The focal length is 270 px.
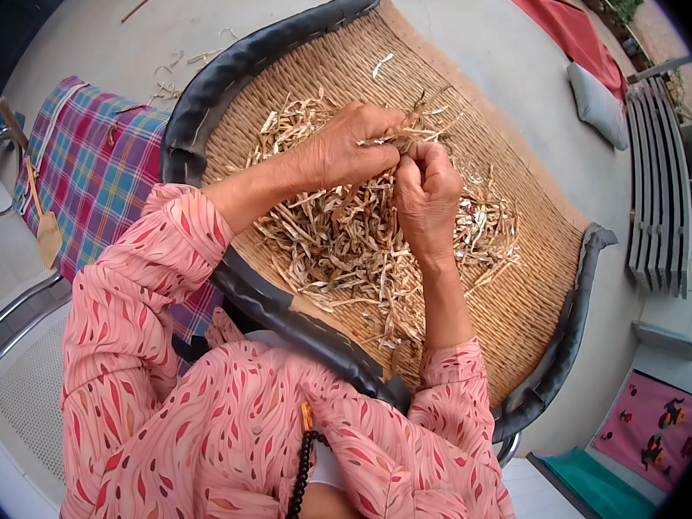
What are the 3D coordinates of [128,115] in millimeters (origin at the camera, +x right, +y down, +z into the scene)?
(-474, -320, 386)

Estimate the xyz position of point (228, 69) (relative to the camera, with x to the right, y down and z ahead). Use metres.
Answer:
(-0.126, -0.211, 0.223)

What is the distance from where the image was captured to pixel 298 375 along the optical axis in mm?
253

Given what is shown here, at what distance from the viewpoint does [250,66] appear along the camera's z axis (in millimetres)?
247

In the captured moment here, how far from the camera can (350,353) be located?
11.01 inches

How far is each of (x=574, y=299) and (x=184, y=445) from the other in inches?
22.66

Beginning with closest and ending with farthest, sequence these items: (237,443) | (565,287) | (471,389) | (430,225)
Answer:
(237,443) < (430,225) < (471,389) < (565,287)

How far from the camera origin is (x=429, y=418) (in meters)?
0.26

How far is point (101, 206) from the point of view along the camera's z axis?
15.67 inches

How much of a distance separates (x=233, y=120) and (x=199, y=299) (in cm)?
35.4

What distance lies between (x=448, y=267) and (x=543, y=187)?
1.272 ft

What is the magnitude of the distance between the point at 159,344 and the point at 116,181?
18.30 inches

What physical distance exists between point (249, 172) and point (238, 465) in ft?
0.71

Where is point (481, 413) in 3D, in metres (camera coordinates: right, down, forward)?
(0.158, 0.175, 0.244)

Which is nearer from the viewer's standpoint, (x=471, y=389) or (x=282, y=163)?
(x=282, y=163)

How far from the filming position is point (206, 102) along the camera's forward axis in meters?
0.22

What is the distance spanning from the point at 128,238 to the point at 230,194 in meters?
0.09

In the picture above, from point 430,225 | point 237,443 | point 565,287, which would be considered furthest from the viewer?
point 565,287

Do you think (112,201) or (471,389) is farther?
(112,201)

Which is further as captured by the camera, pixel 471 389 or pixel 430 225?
pixel 471 389

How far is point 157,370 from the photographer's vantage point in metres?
0.17

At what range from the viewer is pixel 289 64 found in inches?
11.87

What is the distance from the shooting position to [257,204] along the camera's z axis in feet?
0.64
